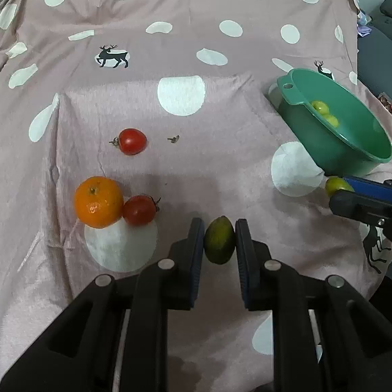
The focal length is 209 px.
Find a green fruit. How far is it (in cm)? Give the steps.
Location: (219, 239)
Endpoints: (219, 216), (219, 265)
Size in pixels = 265 - 216 = 49 px
Physical size ≈ 2.8 cm
Distance = focal length * physical size / size in pixels = 209 * 2.8 / 49 = 11.9 cm
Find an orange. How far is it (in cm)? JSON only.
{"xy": [98, 201], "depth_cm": 13.6}
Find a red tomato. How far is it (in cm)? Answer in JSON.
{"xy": [139, 210], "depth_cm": 15.5}
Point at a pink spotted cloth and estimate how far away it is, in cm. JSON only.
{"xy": [222, 161], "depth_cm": 23.1}
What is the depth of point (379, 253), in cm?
21.7
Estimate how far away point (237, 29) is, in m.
0.482
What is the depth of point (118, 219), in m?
0.154
